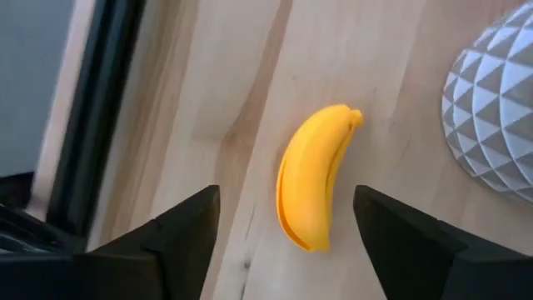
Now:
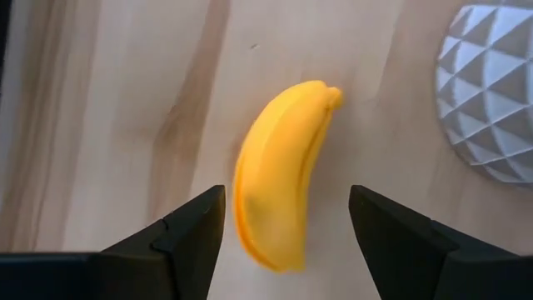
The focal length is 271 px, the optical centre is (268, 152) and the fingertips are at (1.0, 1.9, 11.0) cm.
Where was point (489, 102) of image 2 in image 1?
[476, 125]
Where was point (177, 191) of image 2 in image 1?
[235, 180]
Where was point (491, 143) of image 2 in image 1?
[482, 158]
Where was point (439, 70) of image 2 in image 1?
[443, 98]
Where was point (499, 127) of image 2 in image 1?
[485, 144]
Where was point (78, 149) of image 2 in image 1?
[167, 144]
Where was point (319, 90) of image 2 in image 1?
[344, 112]
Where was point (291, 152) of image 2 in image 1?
[321, 158]
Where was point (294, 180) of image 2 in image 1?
[323, 179]
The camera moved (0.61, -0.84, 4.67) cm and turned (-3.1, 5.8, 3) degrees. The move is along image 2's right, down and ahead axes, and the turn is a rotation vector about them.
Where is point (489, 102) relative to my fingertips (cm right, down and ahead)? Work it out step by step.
Same point in image 1: (476, 125)
Lens distortion: small
With the camera's turn undone = (476, 125) rotated by (3.1, -5.8, -3) degrees = (435, 103)
Disparity in x = 435 − 489 = -54 px
Pixels from centre = 435 − 268 = 167 px
Depth = (focal length × move right − pixels from centre × move ahead) ÷ disparity = (271 × 0.61 − 167 × 4.67) ÷ (-54) = (165.31 − 779.89) ÷ (-54) = -614.58 ÷ (-54) = 11.4 cm
Right of the camera = (x − centre x) × depth ÷ focal length = (489 − 268) × 11.4 ÷ 271 = 9.3 cm
Down from the camera = (y − centre y) × depth ÷ focal length = (102 − 152) × 11.4 ÷ 271 = -2.1 cm
Offset = (right, down, depth) − fingertips = (9.3, -2.1, 11.4) − (1.0, 1.9, 11.0) = (8.3, -4.0, 0.4) cm
Between the fingers? no
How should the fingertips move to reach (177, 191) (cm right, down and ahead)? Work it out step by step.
Same point in image 1: (235, 180)
Lens distortion: small
With the camera's turn undone = (235, 180) rotated by (3.1, -5.8, -3) degrees = (208, 168)
Disparity in x = 208 − 177 = 31 px
Pixels from centre = 208 − 268 = -60 px
Depth = (focal length × move right − pixels from centre × move ahead) ÷ disparity = (271 × 0.61 − (-60) × 4.67) ÷ 31 = (165.31 − (-280.2)) ÷ 31 = 445.51 ÷ 31 = 14.4 cm
Right of the camera = (x − centre x) × depth ÷ focal length = (177 − 268) × 14.4 ÷ 271 = -4.8 cm
Down from the camera = (y − centre y) × depth ÷ focal length = (191 − 152) × 14.4 ÷ 271 = 2.1 cm
Offset = (right, down, depth) − fingertips = (-4.8, 2.1, 14.4) − (1.0, 1.9, 11.0) = (-5.8, 0.2, 3.4) cm
Between the fingers? no
